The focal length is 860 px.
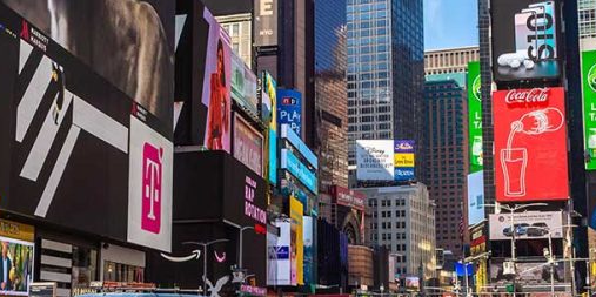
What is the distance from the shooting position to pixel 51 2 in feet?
143

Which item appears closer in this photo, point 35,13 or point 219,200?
point 35,13

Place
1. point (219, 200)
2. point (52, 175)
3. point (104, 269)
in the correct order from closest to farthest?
1. point (52, 175)
2. point (104, 269)
3. point (219, 200)

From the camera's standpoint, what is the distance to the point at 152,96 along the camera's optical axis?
56967mm

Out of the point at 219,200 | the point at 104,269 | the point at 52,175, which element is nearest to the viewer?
the point at 52,175

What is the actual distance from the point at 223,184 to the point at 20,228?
3858 cm

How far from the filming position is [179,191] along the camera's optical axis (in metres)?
79.5

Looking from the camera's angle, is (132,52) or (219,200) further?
(219,200)

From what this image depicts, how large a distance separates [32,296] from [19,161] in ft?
43.1

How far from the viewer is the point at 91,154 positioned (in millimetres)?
46102

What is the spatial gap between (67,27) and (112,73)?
5.94 meters

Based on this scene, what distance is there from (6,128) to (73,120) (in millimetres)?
6630

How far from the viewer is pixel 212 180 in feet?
260

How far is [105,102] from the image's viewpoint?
159 ft

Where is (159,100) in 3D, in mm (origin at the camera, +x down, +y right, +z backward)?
(-3218, -9342, -58299)

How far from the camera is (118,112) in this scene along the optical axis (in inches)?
1987

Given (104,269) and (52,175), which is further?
(104,269)

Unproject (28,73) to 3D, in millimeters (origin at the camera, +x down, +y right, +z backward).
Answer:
(-3430, -12364, -39931)

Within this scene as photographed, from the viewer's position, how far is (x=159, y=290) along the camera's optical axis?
26.8 metres

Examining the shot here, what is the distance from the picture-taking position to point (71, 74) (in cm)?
4457

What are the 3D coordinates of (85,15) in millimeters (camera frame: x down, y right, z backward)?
(-7164, -11520, -47209)

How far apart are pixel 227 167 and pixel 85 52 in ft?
112

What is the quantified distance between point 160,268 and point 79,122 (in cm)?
3618
